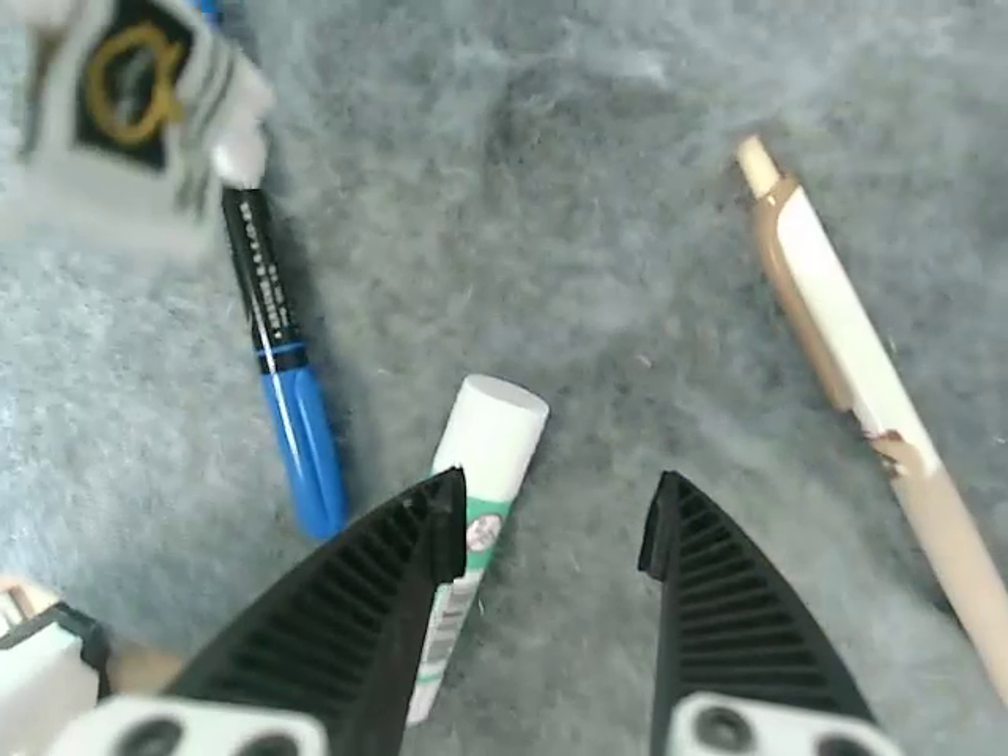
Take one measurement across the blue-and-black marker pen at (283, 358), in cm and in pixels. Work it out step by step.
True size ≈ 1.1 cm
Edge pixels: (258, 365), (306, 352)
Size in pixels = √((306 − 258)² + (365 − 352)²) = 50 px
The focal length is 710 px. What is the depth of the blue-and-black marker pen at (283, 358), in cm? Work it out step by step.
Distance = focal length × true size ÷ size in pixels = 710 × 1.1 ÷ 50 = 15.6 cm
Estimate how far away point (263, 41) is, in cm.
15.8
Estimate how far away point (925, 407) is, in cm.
15.4
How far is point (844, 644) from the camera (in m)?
0.165
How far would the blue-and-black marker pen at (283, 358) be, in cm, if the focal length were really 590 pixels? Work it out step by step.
Distance = focal length × true size ÷ size in pixels = 590 × 1.1 ÷ 50 = 13.0 cm
